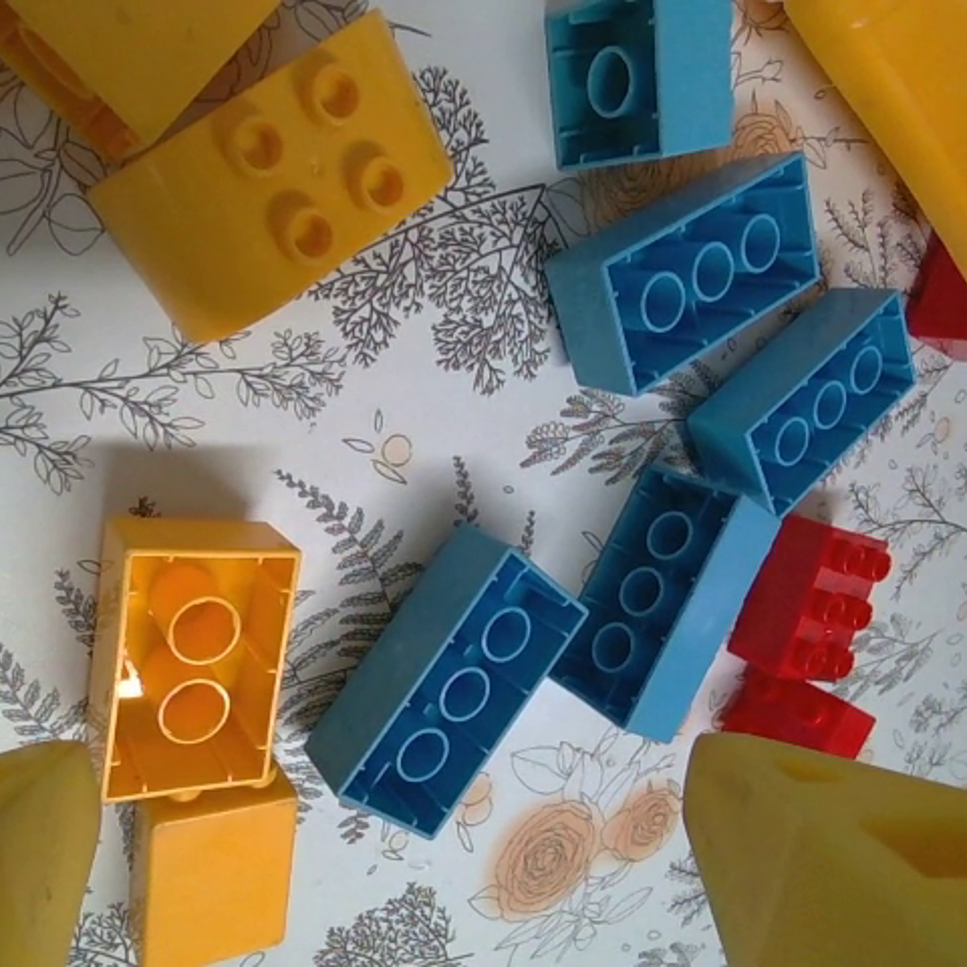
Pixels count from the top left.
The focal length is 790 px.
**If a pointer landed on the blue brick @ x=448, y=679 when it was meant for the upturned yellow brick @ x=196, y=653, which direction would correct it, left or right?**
Left

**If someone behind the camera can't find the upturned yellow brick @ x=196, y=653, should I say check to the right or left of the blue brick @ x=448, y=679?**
Left

